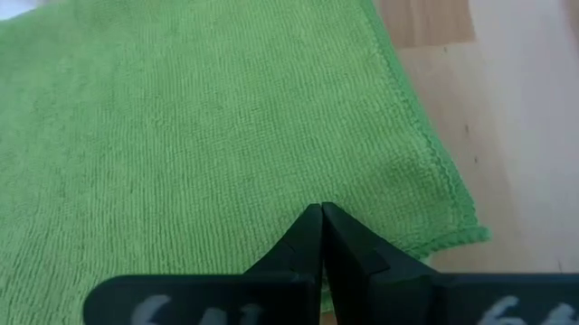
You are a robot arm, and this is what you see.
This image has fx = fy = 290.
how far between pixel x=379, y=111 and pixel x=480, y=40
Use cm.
6.1
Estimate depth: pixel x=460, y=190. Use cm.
10.2
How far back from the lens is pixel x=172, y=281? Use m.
0.035
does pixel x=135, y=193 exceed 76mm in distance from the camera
yes
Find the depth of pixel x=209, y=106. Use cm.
13.9
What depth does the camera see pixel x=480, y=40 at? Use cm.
12.9
